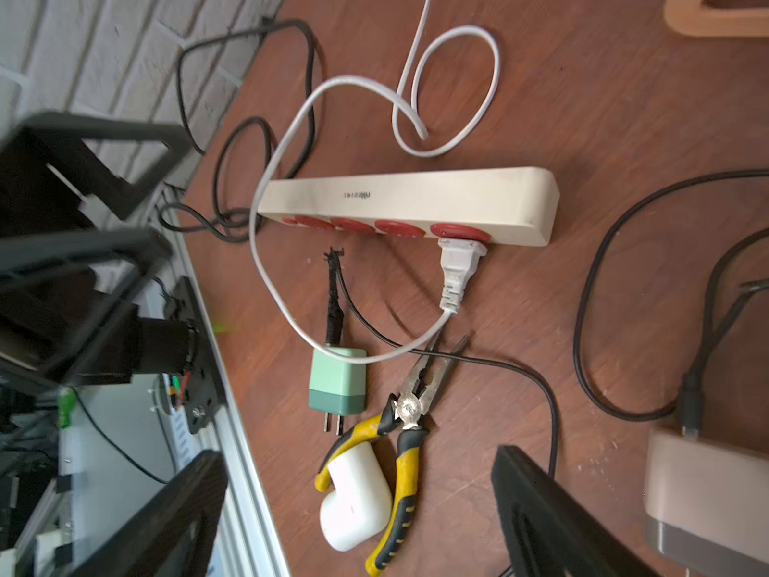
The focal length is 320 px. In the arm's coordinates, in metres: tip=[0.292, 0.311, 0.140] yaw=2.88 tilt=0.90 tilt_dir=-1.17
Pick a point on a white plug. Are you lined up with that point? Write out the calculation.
White plug: pixel (461, 253)
Spot straight below the gripper: (494, 411)
Gap right in the image ≈ -0.008 m
Gap up in the image ≈ 0.089 m
Image right, in the arm's axes = (cos(yaw), sin(yaw)) = (cos(2.88), sin(2.88)) = (-0.966, 0.259)
Image up, in the arm's axes = (-sin(yaw), cos(yaw)) = (-0.259, -0.966)
Move = gap right × image right + gap up × image up = -0.008 × (-0.966, 0.259) + 0.089 × (-0.259, -0.966) = (-0.015, -0.088) m
New position = tip + move = (0.292, 0.311) + (-0.015, -0.088) = (0.277, 0.223) m
Length of the move = √((-0.015)² + (-0.088)²) = 0.089 m
Lined up (within 0.02 m)? 0.089 ≥ 0.02, so no
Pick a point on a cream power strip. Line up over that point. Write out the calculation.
Cream power strip: pixel (489, 205)
Spot straight below the gripper: (494, 411)
Gap right in the image ≈ 0.016 m
Gap up in the image ≈ 0.105 m
Image right, in the arm's axes = (cos(yaw), sin(yaw)) = (cos(2.88), sin(2.88)) = (-0.966, 0.259)
Image up, in the arm's axes = (-sin(yaw), cos(yaw)) = (-0.259, -0.966)
Move = gap right × image right + gap up × image up = 0.016 × (-0.966, 0.259) + 0.105 × (-0.259, -0.966) = (-0.043, -0.097) m
New position = tip + move = (0.292, 0.311) + (-0.043, -0.097) = (0.249, 0.214) m
Length of the move = √((-0.043)² + (-0.097)²) = 0.106 m
Lined up to begin with (within 0.02 m)? 0.106 ≥ 0.02, so no
